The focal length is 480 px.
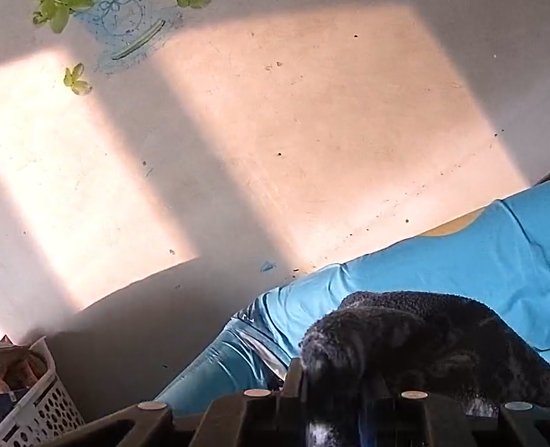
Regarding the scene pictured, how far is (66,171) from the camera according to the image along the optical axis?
83.3 centimetres

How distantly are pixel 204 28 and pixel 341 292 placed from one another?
56.6cm

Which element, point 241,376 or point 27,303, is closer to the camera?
point 241,376

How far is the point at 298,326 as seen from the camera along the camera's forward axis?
64.7cm

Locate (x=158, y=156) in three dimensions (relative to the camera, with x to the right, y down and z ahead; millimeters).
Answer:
(-212, -122, 850)

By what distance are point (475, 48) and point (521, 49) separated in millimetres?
122

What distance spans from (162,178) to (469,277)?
0.58m

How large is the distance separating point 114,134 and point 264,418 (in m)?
0.83

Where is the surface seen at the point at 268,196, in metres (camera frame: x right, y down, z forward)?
(-0.013, -0.048, 0.872)

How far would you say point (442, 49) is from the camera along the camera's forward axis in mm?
898

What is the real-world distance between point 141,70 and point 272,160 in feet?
0.98

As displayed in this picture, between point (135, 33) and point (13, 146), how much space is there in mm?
313

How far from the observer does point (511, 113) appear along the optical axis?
0.92 m

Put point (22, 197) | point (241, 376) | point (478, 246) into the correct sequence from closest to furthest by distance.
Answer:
point (478, 246)
point (241, 376)
point (22, 197)

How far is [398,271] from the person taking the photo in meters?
0.53

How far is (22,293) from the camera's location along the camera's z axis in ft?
2.71

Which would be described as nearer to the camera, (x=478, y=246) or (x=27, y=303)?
(x=478, y=246)

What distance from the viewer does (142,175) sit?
0.85 metres

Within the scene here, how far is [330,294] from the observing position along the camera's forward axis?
1.974 ft

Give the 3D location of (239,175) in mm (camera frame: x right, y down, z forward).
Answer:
(-64, -86, 866)

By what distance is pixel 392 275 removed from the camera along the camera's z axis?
1.747 feet

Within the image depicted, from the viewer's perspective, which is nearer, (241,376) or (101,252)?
(241,376)

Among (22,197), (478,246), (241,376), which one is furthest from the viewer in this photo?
(22,197)
